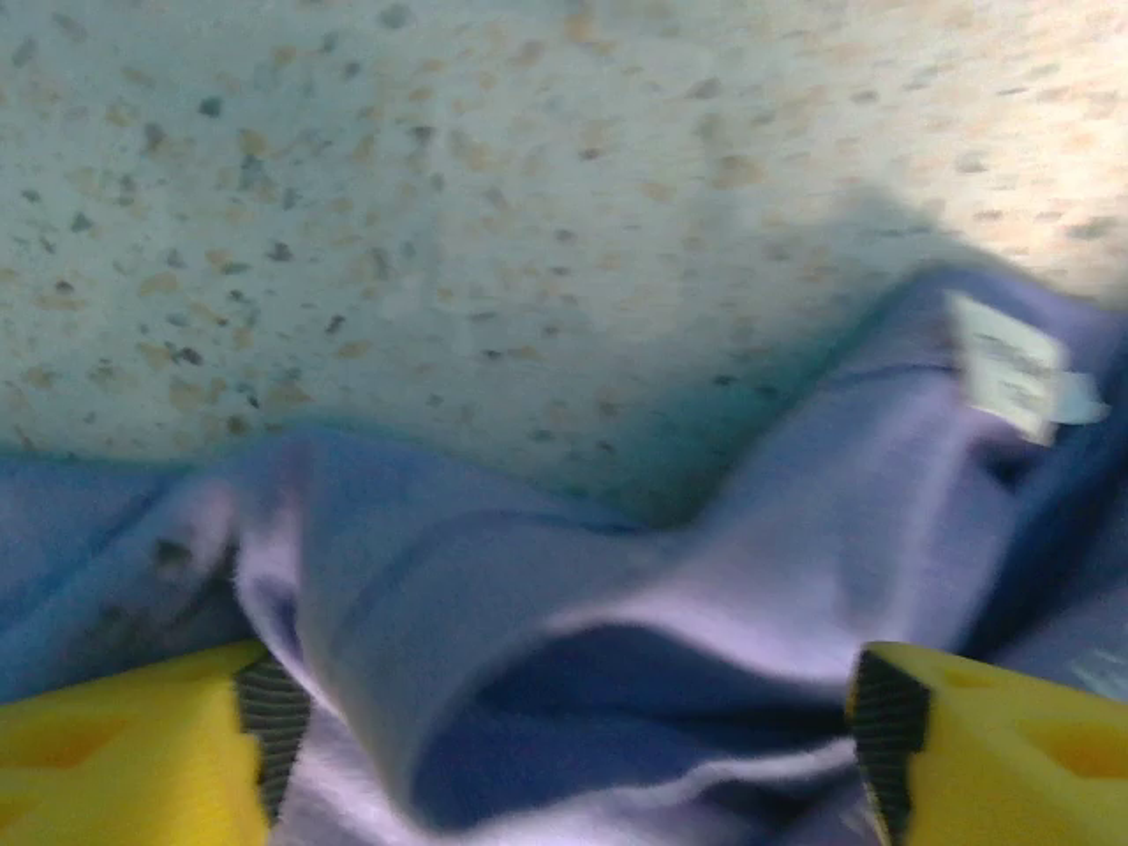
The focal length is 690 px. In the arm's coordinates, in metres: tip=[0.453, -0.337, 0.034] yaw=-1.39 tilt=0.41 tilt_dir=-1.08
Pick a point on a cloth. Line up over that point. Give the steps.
Cloth: at (531, 668)
Going straight down, the gripper lands at: (567, 664)
Gap right in the image ≈ -0.005 m
Gap up in the image ≈ 0.001 m
Image right, in the arm's axes = (cos(yaw), sin(yaw)) = (cos(-1.39), sin(-1.39)) = (0.180, -0.984)
Image up, in the arm's axes = (-sin(yaw), cos(yaw)) = (0.984, 0.180)
Move = gap right × image right + gap up × image up = -0.005 × (0.180, -0.984) + 0.001 × (0.984, 0.180) = (0.000, 0.005) m
Goal = tip + move = (0.453, -0.337) + (0.000, 0.005) = (0.453, -0.332) m
Length of the move = √(0.000² + 0.005²) = 0.005 m
Lined up before the move (within 0.02 m)? 0.005 < 0.02, so yes
